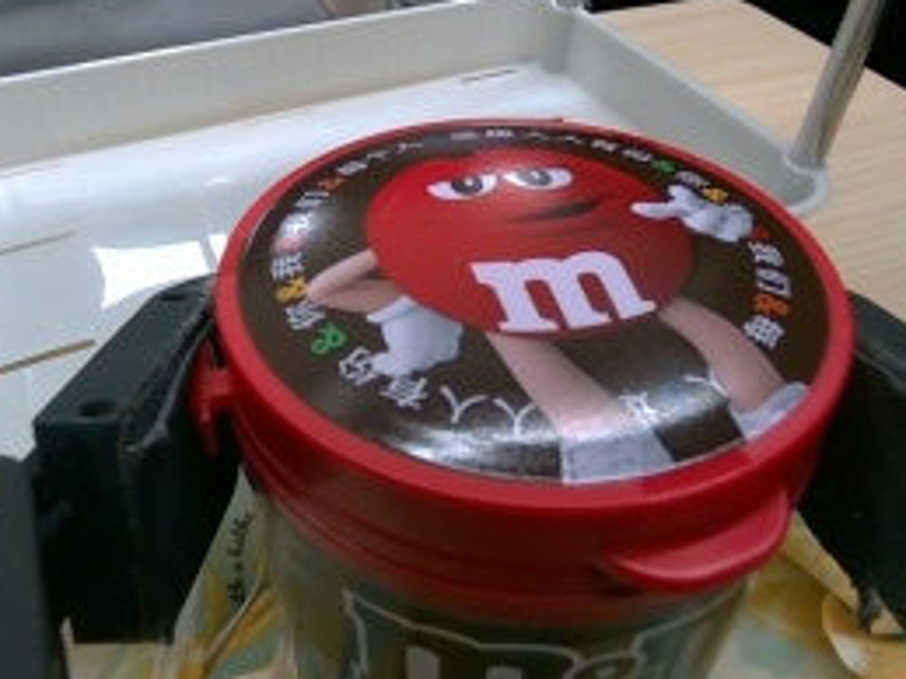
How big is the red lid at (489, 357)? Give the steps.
Actual span ≈ 5.8 cm
Edges: (229, 357), (848, 357)
Apparent span = 848 − 229 = 619 px
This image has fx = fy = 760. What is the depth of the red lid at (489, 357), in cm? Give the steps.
Distance from the camera = focal length × actual span ÷ apparent span = 760 × 5.8 ÷ 619 = 7.1 cm
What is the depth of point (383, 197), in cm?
9.1
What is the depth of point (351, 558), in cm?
6.6
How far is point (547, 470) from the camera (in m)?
0.059
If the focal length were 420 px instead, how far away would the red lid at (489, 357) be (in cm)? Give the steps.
Distance from the camera = focal length × actual span ÷ apparent span = 420 × 5.8 ÷ 619 = 3.9 cm
